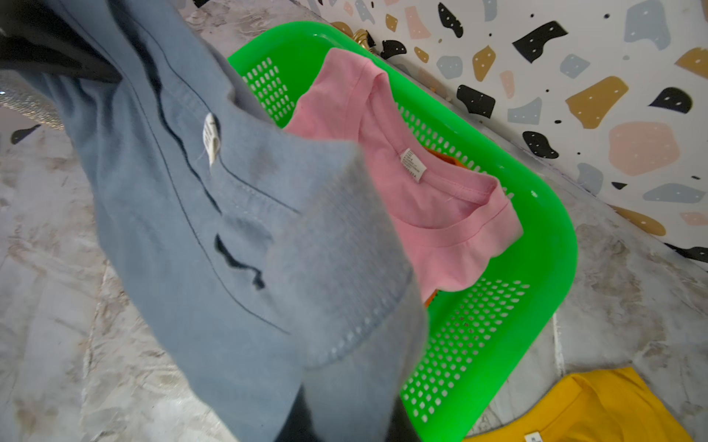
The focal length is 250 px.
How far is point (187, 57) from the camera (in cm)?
12.2
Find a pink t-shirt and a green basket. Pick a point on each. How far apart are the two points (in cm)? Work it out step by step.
Pink t-shirt: at (453, 215), depth ≈ 23.5 cm
Green basket: at (488, 321), depth ≈ 20.5 cm
Difference across the image ≈ 8.3 cm
Depth difference = 23.5 - 20.5 = 3.0 cm
Straight-line distance = √(difference across the image² + depth difference²) = √(8.3² + 3.0²) = 8.8 cm
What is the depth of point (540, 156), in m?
0.337
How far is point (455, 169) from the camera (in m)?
0.232
